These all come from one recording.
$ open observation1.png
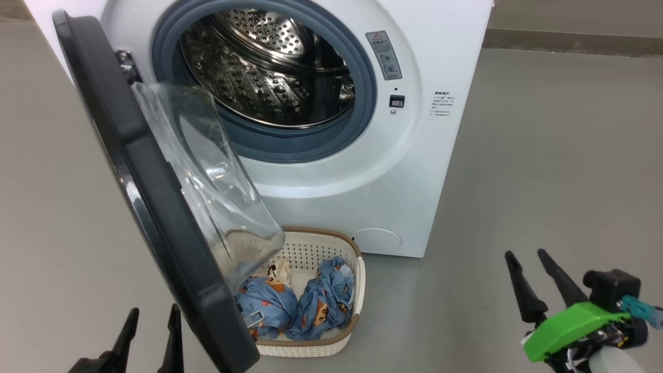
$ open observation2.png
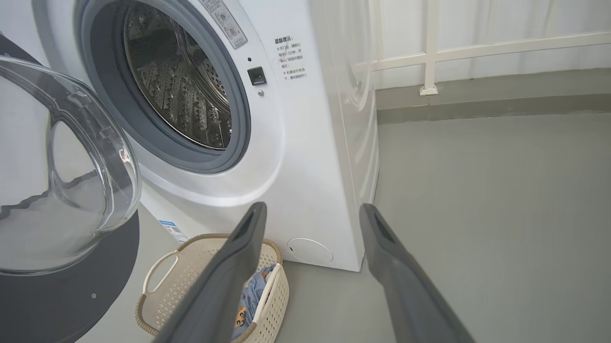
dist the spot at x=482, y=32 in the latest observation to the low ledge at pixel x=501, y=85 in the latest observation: 9.0 in
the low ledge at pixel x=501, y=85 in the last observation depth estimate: 36.7 in
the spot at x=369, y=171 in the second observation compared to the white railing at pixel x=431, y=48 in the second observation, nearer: the spot at x=369, y=171 in the second observation
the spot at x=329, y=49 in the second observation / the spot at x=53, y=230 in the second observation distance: 14.9 in
